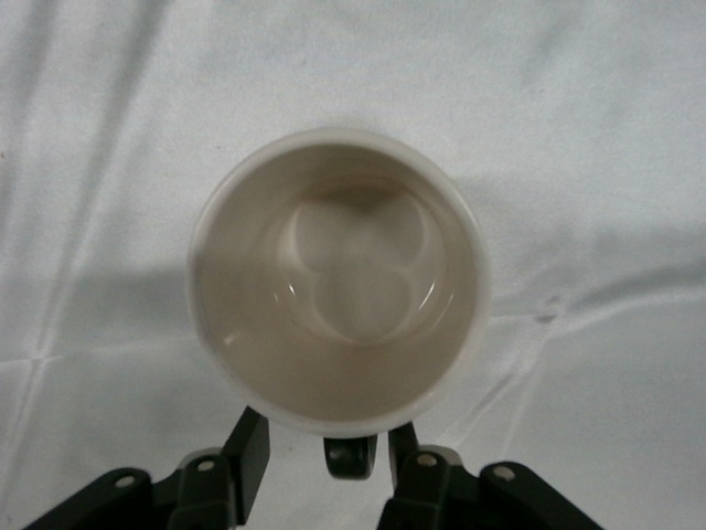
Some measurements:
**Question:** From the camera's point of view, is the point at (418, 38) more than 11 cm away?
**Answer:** Yes.

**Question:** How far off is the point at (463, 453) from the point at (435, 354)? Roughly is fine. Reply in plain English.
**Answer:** The direct distance between the point at (435, 354) and the point at (463, 453) works out to 9 cm.

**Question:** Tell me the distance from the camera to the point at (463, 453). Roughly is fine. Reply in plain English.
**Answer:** From where the picture was taken, the point at (463, 453) is about 22 cm away.

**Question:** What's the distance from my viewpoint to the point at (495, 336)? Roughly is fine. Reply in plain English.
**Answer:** Measured from the camera, the point at (495, 336) is 21 cm away.

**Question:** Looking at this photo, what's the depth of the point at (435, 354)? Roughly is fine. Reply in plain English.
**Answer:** The point at (435, 354) sits 17 cm from the camera.

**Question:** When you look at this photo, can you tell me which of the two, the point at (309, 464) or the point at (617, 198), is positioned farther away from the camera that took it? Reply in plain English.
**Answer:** Between the point at (309, 464) and the point at (617, 198), the greater distance from the camera belongs to the point at (309, 464).

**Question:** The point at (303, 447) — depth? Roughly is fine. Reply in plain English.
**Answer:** The distance from the camera to the point at (303, 447) is 23 cm.

